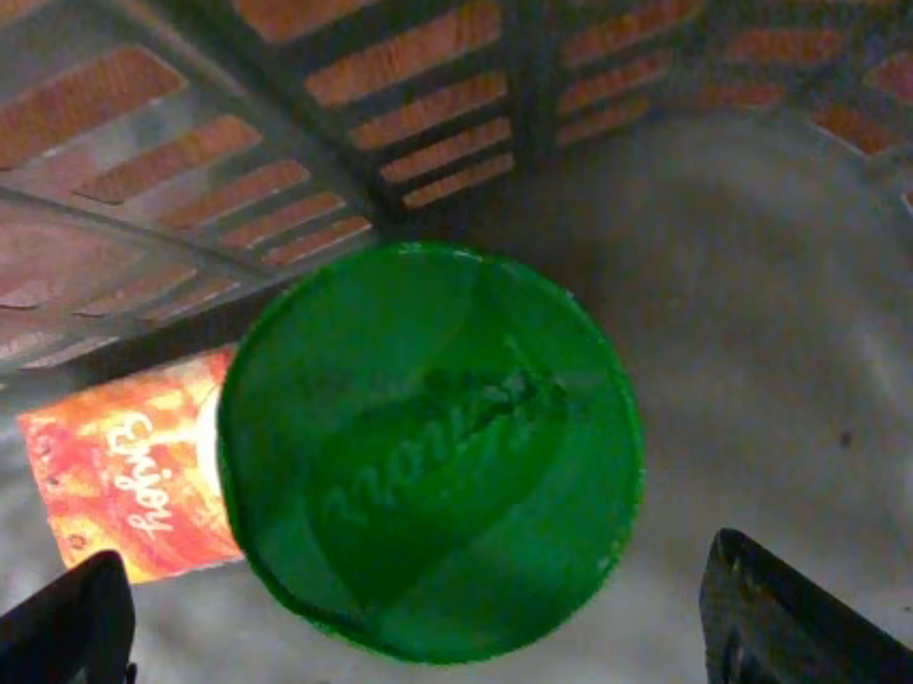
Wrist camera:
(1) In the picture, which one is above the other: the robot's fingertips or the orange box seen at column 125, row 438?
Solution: The orange box seen at column 125, row 438 appears above the robot's fingertips in the picture.
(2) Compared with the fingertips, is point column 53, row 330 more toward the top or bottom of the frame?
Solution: Point column 53, row 330 is nearer the top of the frame than the fingertips.
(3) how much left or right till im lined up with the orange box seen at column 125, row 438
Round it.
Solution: 7 centimeters to the left, roughly.
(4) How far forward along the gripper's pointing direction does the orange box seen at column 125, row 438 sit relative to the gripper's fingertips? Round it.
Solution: About 7 centimeters, forward only.
